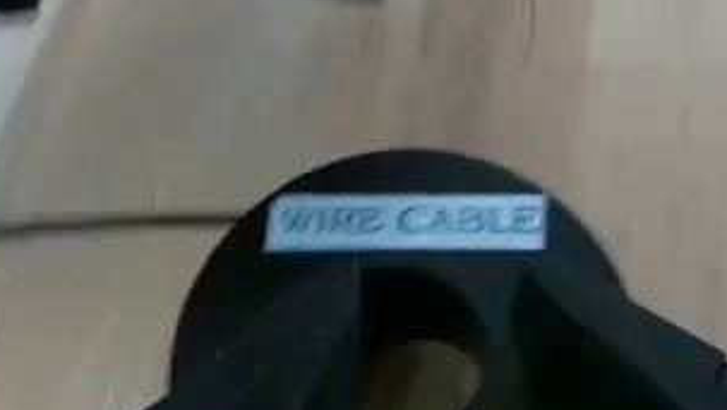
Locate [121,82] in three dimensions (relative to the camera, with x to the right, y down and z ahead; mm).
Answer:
(-55, -28, 175)

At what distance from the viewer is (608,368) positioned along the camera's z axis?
71mm

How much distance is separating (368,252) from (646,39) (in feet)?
0.237

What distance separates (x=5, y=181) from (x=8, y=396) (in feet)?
0.159

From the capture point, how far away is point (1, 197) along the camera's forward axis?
17.4 centimetres

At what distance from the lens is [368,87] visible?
0.513 ft

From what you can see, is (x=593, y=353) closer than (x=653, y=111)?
Yes

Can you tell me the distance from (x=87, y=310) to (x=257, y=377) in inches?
4.06

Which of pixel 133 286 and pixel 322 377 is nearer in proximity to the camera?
pixel 322 377

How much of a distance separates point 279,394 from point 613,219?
8.7 centimetres

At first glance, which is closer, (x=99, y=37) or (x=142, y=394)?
(x=142, y=394)

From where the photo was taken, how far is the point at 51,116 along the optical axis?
177mm

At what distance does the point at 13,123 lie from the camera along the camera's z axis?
18.0 cm

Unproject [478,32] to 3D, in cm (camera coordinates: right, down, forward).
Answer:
(2.3, -3.5, 15.3)

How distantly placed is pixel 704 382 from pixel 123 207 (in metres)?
0.127

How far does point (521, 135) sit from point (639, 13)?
3.3cm

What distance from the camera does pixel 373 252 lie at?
0.109 meters

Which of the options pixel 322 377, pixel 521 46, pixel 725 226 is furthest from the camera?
pixel 521 46

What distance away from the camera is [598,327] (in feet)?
0.251

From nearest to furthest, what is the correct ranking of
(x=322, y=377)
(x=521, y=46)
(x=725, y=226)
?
(x=322, y=377) → (x=725, y=226) → (x=521, y=46)

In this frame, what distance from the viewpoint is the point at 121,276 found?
15.9 centimetres

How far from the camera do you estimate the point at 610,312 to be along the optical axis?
80 millimetres

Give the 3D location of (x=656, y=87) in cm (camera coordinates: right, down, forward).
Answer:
(5.3, -2.1, 13.9)
